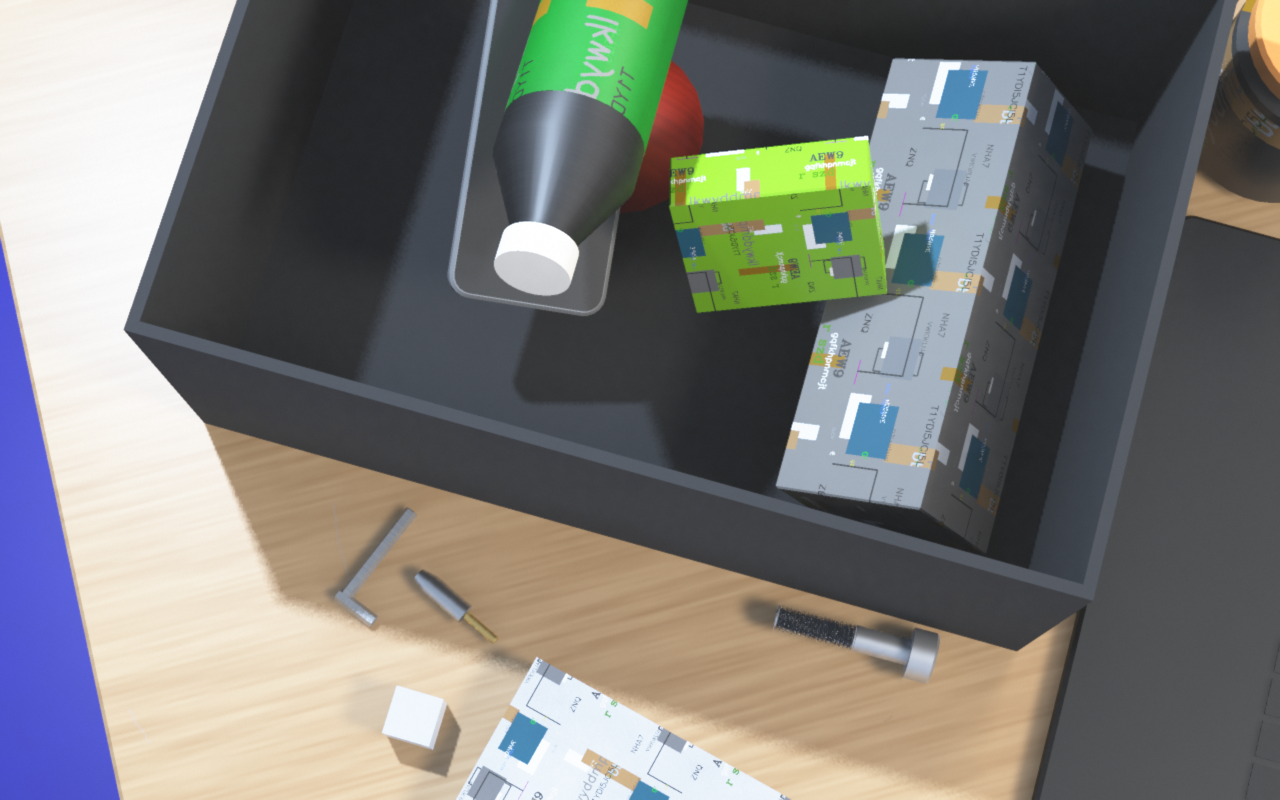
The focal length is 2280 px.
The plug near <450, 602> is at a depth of 100.9 cm.
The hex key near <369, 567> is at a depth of 101.7 cm.
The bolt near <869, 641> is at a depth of 99.9 cm.
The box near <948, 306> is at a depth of 95.5 cm.
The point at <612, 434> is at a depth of 103.3 cm.
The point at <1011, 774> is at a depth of 100.4 cm.
